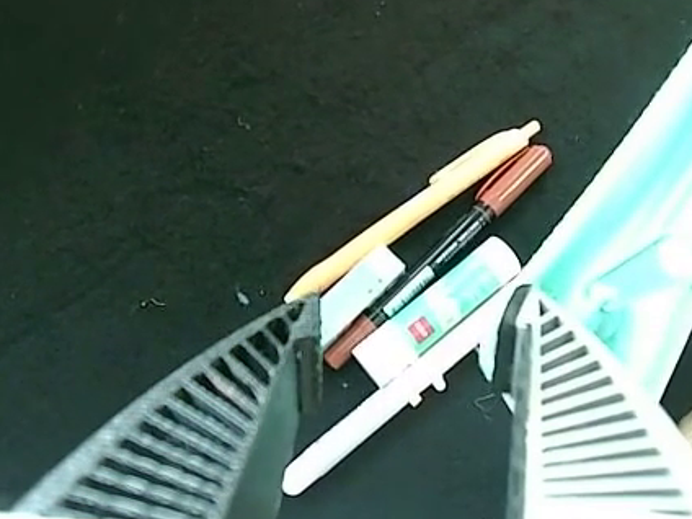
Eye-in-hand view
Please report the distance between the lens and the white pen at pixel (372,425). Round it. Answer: Looks like 12 in.
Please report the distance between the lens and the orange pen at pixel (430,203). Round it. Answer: Looks like 12 in.
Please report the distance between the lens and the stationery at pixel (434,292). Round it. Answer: Looks like 12 in.
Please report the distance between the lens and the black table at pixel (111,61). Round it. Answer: Looks like 13 in.
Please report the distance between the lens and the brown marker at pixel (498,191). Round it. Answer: Looks like 12 in.
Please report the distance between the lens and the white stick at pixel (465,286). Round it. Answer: Looks like 12 in.
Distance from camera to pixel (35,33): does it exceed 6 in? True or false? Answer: true
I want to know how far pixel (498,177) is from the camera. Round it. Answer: 12 in.
